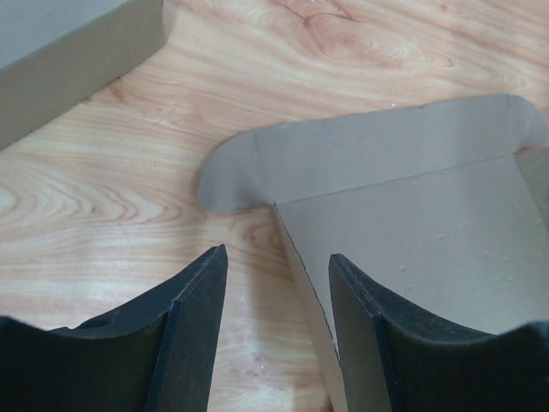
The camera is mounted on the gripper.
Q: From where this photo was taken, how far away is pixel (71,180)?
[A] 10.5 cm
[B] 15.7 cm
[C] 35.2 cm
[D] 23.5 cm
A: D
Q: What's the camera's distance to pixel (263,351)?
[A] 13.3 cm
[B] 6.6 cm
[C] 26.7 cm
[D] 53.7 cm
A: C
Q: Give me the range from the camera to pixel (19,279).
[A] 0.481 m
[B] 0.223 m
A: B
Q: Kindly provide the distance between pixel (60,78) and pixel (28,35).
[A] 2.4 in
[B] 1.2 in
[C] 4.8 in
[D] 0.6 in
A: B
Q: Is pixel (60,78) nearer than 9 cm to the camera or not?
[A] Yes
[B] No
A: B
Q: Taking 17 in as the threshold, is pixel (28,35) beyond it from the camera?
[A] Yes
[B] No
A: B
